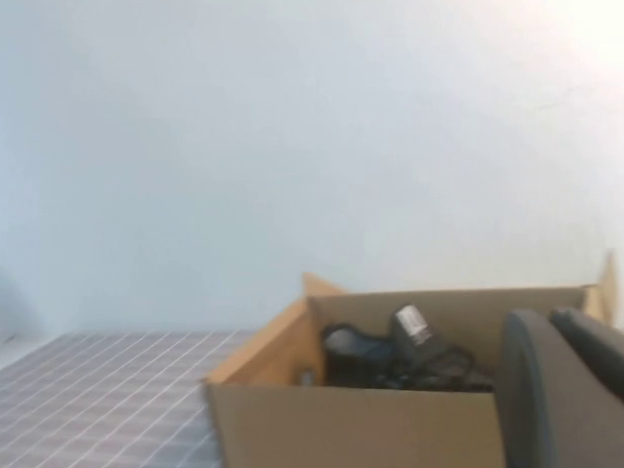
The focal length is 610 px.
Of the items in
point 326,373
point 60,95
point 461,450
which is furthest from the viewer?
point 60,95

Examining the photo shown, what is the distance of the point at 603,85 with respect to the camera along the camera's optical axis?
680 millimetres

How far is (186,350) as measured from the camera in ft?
3.09

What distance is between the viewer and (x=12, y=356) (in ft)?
3.50

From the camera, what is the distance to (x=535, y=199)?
29.58 inches

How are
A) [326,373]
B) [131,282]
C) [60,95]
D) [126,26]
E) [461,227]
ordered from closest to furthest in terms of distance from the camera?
[326,373], [461,227], [126,26], [60,95], [131,282]

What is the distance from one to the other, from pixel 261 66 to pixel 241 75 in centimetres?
3.4

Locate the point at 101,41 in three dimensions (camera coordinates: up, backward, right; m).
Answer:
(0.280, -0.892, -0.306)

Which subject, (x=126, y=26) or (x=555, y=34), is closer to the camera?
(x=555, y=34)

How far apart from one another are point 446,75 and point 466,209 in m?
0.17

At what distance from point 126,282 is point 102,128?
26.2 centimetres

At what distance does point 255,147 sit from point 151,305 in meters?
0.36

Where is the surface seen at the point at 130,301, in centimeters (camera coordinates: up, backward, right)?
(-11.7, -104.8, -31.2)

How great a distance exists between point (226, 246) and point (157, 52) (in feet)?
0.98

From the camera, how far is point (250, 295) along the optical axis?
0.97 meters

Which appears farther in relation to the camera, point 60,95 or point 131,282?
point 131,282

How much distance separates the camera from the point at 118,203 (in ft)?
3.23

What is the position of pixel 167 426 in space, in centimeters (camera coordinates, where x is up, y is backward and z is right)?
(-22.9, -72.6, -17.2)

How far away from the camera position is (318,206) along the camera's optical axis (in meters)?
0.87

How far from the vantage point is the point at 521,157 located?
29.11 inches

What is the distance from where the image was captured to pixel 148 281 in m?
1.02

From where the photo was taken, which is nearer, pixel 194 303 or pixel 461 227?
pixel 461 227

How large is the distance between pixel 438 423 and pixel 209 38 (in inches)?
23.68
